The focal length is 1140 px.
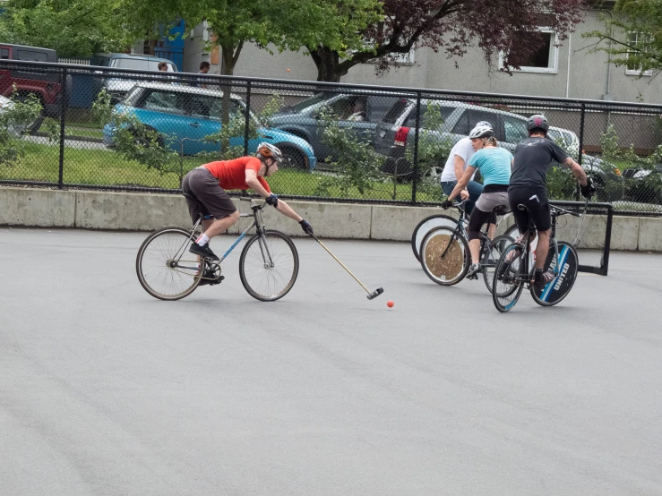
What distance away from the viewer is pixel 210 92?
15539 mm

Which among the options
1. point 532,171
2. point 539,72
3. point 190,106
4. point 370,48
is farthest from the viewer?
point 539,72

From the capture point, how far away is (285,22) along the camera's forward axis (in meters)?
26.9

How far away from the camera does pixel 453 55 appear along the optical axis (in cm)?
3609

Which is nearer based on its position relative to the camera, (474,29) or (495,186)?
(495,186)

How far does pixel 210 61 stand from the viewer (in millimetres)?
38938

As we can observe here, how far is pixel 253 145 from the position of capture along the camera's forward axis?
52.0 ft

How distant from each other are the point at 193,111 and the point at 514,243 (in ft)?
21.0

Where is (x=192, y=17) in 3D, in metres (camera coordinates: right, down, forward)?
(-3.14, -5.21, 25.77)

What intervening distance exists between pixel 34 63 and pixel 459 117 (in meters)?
5.90

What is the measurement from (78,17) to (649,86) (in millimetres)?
19767

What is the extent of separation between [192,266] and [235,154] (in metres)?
5.65

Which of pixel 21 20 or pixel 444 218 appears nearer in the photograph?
pixel 444 218

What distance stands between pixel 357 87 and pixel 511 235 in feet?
13.8

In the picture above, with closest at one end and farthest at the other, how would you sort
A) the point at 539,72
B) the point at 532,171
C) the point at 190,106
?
the point at 532,171 → the point at 190,106 → the point at 539,72

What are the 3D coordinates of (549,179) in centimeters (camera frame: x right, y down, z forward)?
(318, -100, 1659)

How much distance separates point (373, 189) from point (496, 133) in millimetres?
2116

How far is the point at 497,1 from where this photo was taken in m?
32.6

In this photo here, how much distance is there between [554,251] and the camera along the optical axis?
11.1 meters

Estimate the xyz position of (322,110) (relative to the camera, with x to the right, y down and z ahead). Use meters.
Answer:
(-0.12, -1.91, 15.88)

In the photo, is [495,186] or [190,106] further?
[190,106]

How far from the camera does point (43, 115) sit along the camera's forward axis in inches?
601

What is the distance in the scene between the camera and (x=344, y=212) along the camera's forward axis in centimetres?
1575
